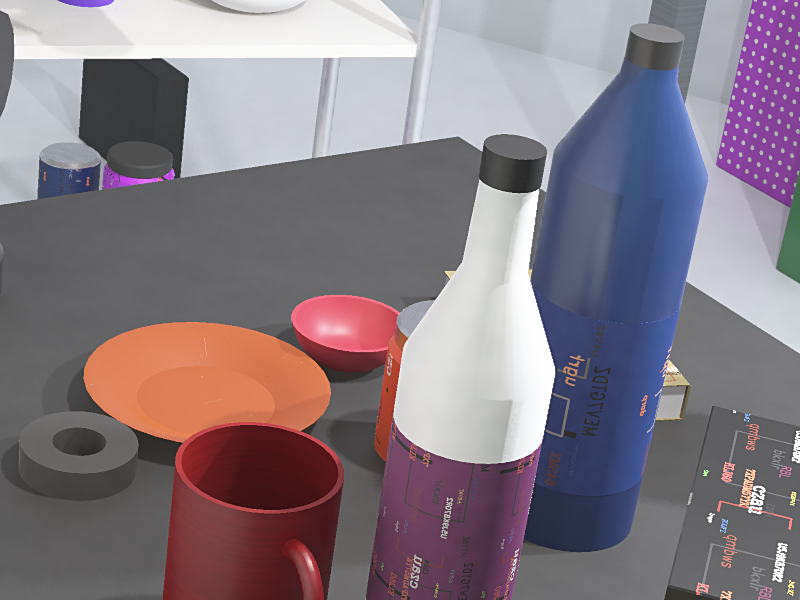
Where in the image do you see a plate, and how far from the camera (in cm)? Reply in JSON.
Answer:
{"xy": [204, 379], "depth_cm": 127.7}

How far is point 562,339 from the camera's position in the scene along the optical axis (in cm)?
110.4

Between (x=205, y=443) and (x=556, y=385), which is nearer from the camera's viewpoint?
(x=205, y=443)

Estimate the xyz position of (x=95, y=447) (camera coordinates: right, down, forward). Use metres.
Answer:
(-0.184, 0.089, 1.179)

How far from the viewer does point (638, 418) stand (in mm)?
1129

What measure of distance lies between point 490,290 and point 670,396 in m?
0.415

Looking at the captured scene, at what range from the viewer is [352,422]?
49.64 inches

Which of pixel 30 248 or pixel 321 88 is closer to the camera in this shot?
pixel 30 248

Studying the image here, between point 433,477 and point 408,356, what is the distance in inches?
2.38

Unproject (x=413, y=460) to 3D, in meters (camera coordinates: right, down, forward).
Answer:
(0.007, 0.079, 0.957)

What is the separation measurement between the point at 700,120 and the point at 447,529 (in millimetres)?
2857

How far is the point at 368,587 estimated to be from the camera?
1019mm

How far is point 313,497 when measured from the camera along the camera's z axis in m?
1.028

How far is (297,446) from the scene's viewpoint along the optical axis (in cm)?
102.4

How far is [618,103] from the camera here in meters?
1.062

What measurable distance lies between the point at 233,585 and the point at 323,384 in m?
0.308

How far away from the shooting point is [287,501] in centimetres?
104.0
